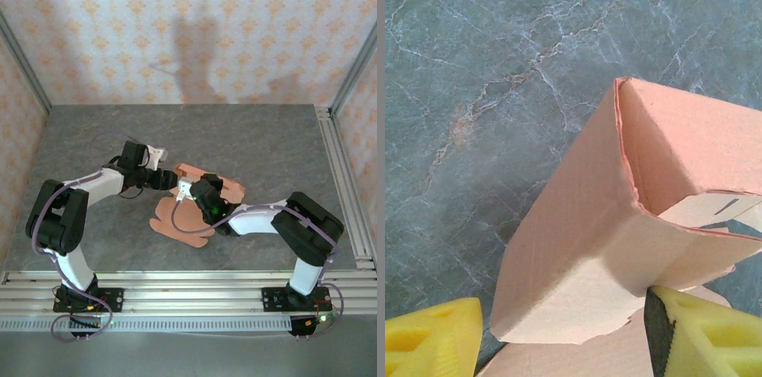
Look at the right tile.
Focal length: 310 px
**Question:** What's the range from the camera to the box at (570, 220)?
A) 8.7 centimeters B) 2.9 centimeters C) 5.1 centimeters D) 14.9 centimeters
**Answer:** A

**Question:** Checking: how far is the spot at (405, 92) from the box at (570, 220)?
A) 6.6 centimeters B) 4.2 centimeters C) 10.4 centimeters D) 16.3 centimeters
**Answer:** C

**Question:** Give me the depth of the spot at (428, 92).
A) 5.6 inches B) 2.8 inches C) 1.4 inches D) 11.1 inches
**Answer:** A

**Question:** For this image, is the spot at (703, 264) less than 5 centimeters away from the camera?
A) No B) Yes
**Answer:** A

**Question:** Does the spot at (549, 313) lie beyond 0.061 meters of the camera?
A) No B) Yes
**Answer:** B

